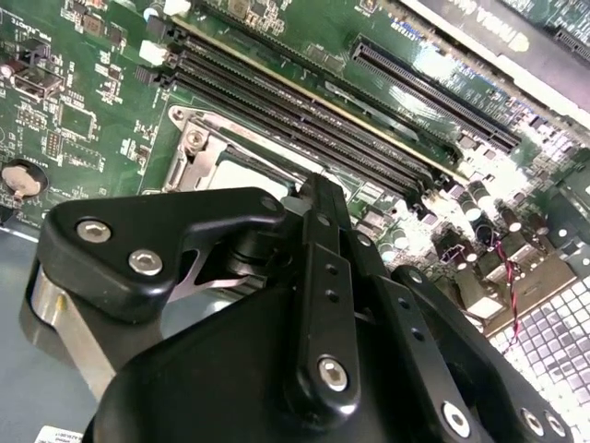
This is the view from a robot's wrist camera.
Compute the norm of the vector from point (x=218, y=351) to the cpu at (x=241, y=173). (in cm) 13.1
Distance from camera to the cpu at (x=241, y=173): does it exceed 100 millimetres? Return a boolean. true
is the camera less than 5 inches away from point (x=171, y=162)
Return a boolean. false
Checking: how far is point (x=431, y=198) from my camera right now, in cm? 18.2
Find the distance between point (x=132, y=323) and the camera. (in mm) 72
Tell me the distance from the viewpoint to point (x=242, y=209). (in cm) 10.4
